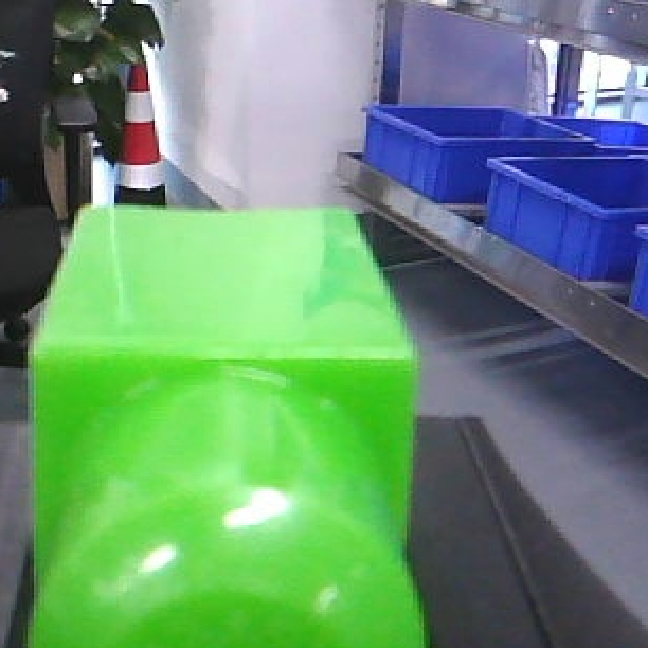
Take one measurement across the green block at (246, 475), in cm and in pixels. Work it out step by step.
Real size: about 3.0 cm
Opposite edges: (34, 475), (411, 475)
Size in the image = 411 - 34 = 377 px
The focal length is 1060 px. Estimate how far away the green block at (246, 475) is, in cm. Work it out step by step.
Distance from the camera = focal length * real size / size in the image = 1060 * 3.0 / 377 = 8.4 cm
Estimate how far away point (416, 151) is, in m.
2.36
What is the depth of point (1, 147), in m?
2.18
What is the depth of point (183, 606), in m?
0.07
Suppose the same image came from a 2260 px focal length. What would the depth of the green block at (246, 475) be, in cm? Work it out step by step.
Distance from the camera = focal length * real size / size in the image = 2260 * 3.0 / 377 = 18.0 cm
